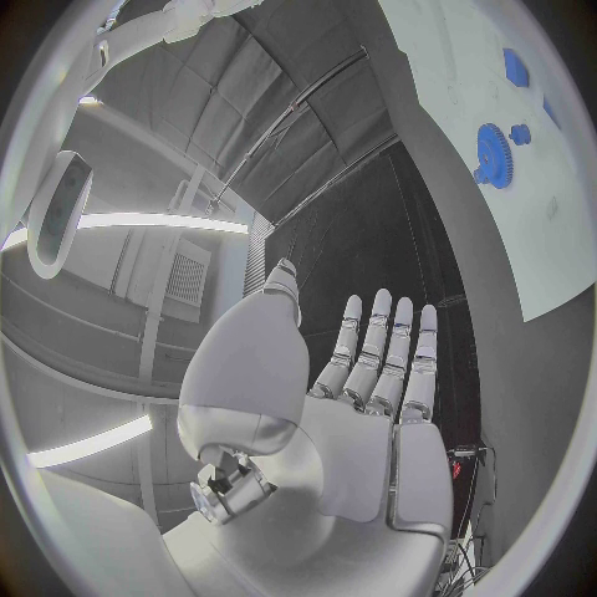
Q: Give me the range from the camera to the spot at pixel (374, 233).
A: 75.4 centimetres
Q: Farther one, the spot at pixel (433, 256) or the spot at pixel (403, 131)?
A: the spot at pixel (433, 256)
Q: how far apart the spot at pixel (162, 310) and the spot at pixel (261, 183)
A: 133.3 centimetres
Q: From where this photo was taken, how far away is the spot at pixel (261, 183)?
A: 111.5 centimetres
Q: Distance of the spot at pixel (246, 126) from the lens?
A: 76.9 centimetres
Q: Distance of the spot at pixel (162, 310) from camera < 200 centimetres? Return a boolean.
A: true
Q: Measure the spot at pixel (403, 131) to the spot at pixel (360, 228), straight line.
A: 43.0 centimetres
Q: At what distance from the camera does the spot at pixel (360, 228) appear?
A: 80.4 centimetres
